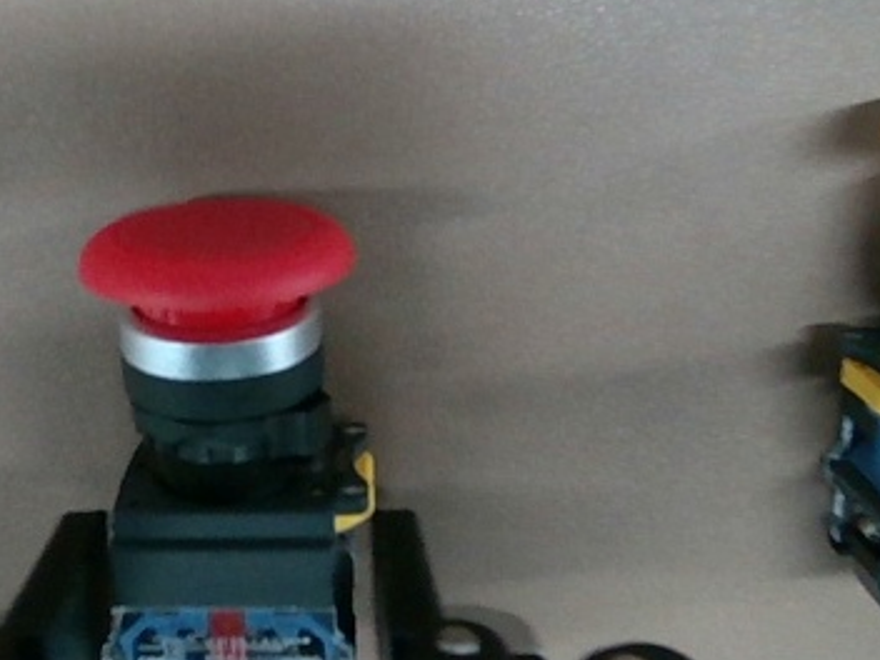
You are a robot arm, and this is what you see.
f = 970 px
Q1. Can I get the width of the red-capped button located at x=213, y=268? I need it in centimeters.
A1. 4 centimeters.

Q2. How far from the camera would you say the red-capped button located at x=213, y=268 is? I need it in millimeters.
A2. 127 millimeters.

